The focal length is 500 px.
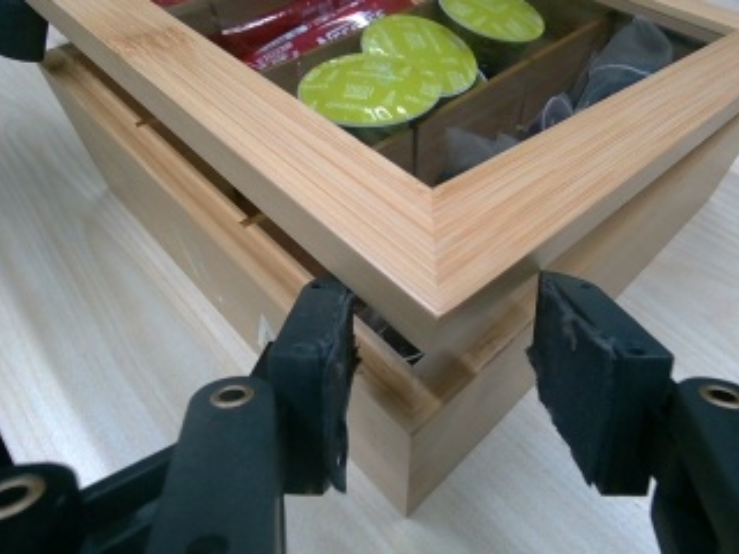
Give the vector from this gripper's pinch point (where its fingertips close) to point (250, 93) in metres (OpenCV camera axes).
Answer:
(-0.045, -0.054, 0.014)

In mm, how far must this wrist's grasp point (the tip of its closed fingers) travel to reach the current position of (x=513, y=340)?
18

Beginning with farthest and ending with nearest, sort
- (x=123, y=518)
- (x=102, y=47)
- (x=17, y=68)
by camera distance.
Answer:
(x=17, y=68)
(x=102, y=47)
(x=123, y=518)

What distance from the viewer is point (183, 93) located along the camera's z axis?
123 mm

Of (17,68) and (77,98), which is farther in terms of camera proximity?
(17,68)

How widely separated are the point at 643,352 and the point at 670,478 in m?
0.017

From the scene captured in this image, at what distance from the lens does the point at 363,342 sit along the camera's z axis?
0.109 m

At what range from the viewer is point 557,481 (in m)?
0.171

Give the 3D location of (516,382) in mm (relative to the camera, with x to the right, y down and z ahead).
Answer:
(48, 35, 162)

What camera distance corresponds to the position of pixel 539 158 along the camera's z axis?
11.3 centimetres

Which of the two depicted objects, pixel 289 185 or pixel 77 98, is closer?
pixel 289 185

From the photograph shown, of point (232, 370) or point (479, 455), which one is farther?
point (232, 370)

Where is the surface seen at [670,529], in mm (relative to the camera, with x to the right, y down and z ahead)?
(40, 33, 63)

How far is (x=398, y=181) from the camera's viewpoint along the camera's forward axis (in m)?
0.098

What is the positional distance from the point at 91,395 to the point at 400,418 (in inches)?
5.66

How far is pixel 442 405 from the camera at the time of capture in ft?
0.392

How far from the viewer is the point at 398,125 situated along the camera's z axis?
17.1 centimetres

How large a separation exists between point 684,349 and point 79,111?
0.879 feet

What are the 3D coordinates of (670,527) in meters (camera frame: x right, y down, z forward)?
(0.040, 0.033, 0.064)

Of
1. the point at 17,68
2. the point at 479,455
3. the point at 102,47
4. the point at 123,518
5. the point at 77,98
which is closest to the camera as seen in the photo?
the point at 123,518

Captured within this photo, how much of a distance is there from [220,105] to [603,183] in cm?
8.8

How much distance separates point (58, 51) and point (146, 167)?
0.310 ft

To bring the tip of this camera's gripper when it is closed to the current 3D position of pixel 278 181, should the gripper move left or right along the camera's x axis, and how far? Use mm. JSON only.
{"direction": "left", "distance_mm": 33}

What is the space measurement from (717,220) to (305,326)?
0.257m

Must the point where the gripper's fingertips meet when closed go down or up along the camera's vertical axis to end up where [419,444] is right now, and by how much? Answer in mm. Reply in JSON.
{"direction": "down", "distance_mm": 33}

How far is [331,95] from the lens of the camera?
18.1 cm

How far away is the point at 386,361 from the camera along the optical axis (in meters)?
0.113
